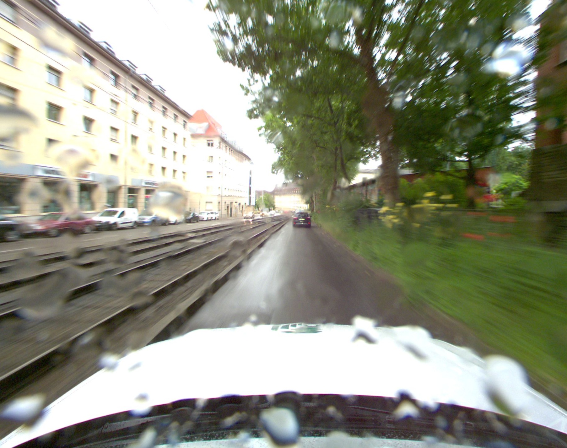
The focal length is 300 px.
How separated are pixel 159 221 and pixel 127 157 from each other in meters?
8.88

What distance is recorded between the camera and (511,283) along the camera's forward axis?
3228 mm

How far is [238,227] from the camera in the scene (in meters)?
28.1

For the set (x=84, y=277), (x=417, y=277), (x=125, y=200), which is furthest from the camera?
(x=125, y=200)

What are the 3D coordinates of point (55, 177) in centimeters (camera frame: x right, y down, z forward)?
(-1790, -365, 2426)

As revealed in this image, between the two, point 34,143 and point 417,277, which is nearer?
point 417,277

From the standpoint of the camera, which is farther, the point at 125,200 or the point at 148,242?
the point at 125,200

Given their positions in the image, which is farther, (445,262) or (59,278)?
(59,278)

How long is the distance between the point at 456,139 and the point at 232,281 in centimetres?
1723

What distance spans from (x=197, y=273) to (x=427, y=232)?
19.9 ft

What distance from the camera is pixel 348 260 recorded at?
10426 millimetres

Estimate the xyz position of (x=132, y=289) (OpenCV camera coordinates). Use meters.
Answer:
(-3.47, 1.47, 7.20)

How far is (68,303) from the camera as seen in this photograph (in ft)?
18.6

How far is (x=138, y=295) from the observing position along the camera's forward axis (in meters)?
6.88

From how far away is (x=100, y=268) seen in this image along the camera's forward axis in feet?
30.0

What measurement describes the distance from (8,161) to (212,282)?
2155cm

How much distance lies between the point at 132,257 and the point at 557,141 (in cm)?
2242

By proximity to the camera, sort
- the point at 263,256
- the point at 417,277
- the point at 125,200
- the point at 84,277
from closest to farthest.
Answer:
the point at 417,277 → the point at 84,277 → the point at 263,256 → the point at 125,200

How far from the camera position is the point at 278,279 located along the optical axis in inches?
306

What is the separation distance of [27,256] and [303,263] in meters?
10.4

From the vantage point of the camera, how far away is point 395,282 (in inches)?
241

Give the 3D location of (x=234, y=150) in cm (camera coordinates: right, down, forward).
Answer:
(-1172, -1734, 7244)

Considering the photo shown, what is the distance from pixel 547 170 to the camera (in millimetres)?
17265
